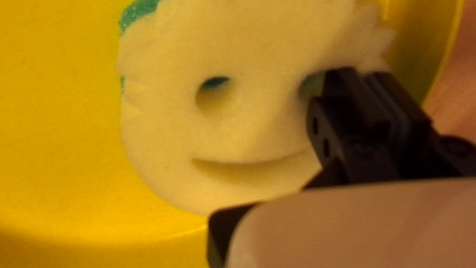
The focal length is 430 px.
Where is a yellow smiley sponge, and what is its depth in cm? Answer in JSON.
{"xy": [252, 20], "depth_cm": 13.7}
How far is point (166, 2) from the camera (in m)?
0.137
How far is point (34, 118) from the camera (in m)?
0.185
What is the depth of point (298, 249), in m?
0.069
